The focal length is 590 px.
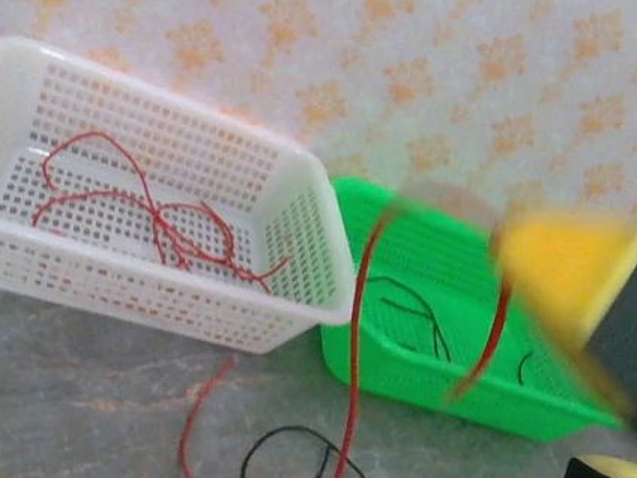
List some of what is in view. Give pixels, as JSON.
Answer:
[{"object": "held red cable", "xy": [353, 369]}]

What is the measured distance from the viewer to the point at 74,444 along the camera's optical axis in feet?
1.297

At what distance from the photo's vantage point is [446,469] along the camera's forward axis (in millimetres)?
569

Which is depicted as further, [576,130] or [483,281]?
[483,281]

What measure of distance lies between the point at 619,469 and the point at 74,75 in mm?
594

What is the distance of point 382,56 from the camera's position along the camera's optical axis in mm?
615

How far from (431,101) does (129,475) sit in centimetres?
47.6

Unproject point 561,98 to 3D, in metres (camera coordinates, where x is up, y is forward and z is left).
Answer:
(0.151, 0.666, -0.260)

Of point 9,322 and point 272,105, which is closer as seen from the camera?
point 9,322

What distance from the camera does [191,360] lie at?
50.6 cm

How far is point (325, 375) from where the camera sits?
1.890 feet

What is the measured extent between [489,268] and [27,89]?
0.581 meters

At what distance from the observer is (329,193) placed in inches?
24.32

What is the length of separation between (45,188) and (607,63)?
1.921ft

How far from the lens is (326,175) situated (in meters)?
0.645

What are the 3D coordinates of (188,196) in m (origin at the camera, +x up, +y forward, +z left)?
(0.048, 0.655, 0.146)

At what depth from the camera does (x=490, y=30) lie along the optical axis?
2.002ft

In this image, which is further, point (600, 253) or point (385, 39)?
point (385, 39)
